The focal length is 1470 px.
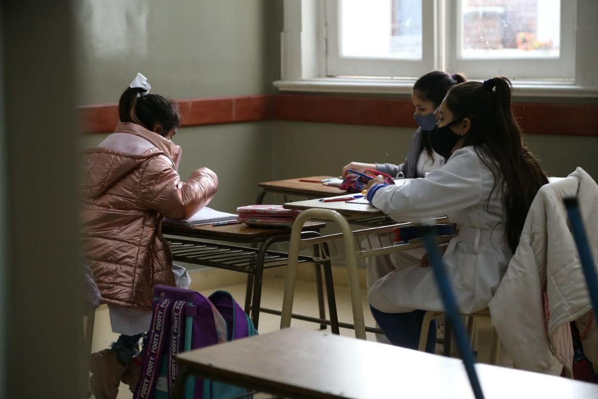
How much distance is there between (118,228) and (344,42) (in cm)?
383

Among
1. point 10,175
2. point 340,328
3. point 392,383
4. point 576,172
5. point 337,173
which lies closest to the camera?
point 10,175

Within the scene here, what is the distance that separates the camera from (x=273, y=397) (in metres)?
3.84

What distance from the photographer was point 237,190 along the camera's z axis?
8024 mm

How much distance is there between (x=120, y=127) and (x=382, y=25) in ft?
10.8

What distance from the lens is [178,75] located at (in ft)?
24.4

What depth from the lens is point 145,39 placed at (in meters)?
7.11

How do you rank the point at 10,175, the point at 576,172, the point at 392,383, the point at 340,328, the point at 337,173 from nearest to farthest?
1. the point at 10,175
2. the point at 392,383
3. the point at 576,172
4. the point at 340,328
5. the point at 337,173

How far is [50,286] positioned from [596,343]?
9.68 ft

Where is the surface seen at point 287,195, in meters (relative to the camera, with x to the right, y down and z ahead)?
(-0.05, -0.02, 6.92)

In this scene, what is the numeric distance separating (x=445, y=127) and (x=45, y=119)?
3292 mm

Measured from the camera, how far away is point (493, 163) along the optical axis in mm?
4058

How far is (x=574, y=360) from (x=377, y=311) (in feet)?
3.10

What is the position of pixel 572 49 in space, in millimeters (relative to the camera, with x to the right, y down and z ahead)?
(1216, -665, 6518)

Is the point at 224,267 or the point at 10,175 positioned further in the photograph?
the point at 224,267

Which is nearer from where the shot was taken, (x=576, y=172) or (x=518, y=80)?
(x=576, y=172)

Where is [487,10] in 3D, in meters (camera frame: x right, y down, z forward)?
(0.91, -0.91, 7.04)

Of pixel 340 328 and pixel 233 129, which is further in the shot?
pixel 233 129

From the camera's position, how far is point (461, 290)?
4.11 m

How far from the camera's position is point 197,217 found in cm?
484

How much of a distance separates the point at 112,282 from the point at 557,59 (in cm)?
297

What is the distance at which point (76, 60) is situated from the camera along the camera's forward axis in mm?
1043

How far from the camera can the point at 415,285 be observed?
4333 millimetres
